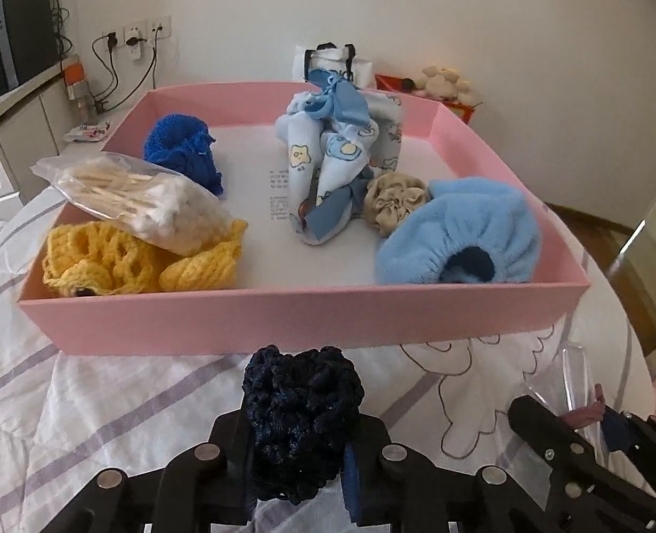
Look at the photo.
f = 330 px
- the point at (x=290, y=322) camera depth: 130 mm
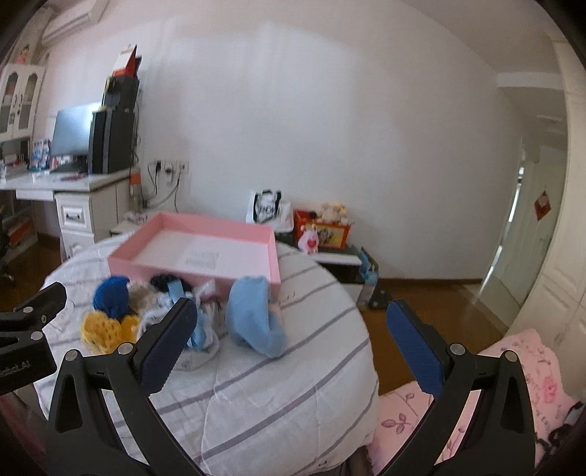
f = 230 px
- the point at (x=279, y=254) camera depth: 537 mm
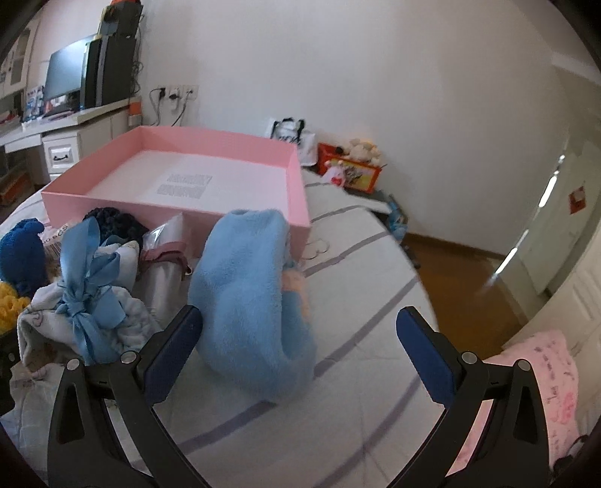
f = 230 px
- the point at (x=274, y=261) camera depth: 117 mm
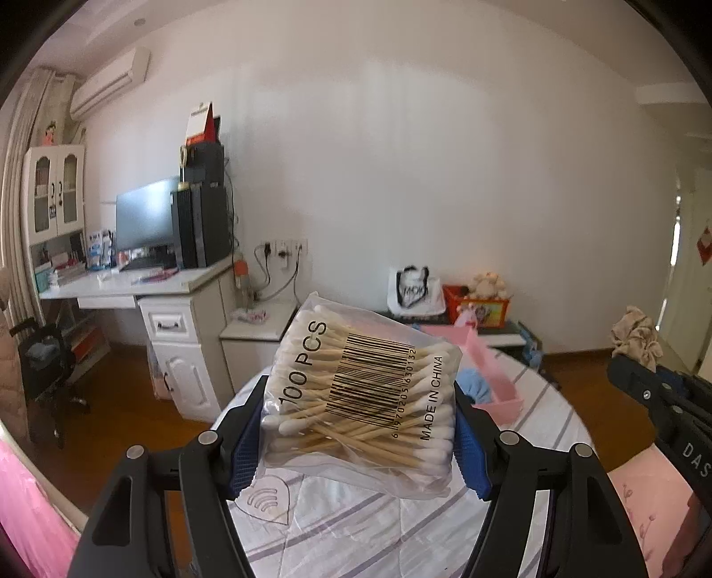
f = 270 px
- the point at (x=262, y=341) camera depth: 1241 mm
